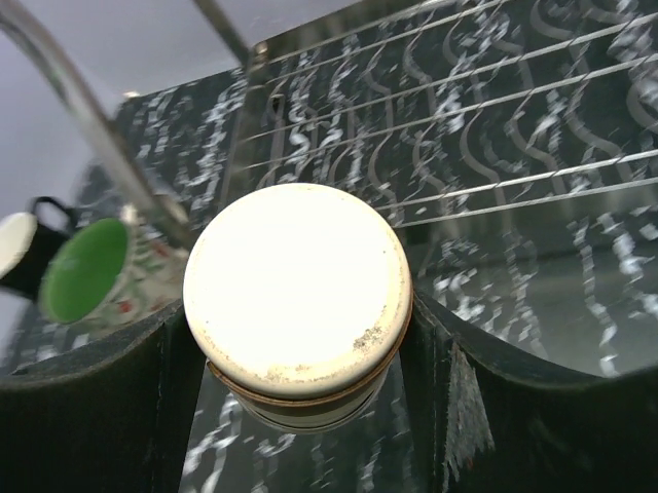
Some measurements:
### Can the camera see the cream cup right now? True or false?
True.

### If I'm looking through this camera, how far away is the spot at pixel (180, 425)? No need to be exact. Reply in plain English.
Maybe 10cm.

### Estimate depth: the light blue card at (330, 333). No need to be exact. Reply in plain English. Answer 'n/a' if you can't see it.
n/a

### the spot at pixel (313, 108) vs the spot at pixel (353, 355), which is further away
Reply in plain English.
The spot at pixel (313, 108) is the more distant one.

